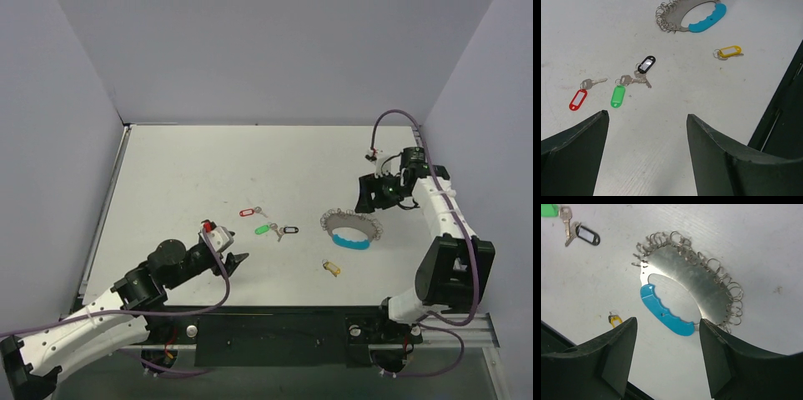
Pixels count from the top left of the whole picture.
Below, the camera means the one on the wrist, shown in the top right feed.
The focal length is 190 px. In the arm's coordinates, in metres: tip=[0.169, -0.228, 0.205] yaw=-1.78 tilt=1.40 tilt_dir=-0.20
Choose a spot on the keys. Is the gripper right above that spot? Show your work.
Keys: pixel (617, 95)
Going straight down, the gripper lands at: (660, 162)
Offset right in the image ≈ -0.083 m
Offset up in the image ≈ 0.126 m
Image right, in the arm's axes = (cos(yaw), sin(yaw)) = (cos(-1.78), sin(-1.78)) = (-0.208, -0.978)
Image up, in the arm's axes = (-sin(yaw), cos(yaw)) = (0.978, -0.208)
Move = offset right × image right + offset up × image up = -0.083 × (-0.208, -0.978) + 0.126 × (0.978, -0.208) = (0.140, 0.055) m
New position = tip + move = (0.169, -0.228) + (0.140, 0.055) = (0.309, -0.173) m
Length of the move = √(0.140² + 0.055²) = 0.150 m
Lined up (within 0.02 m)? 0.150 ≥ 0.02, so no
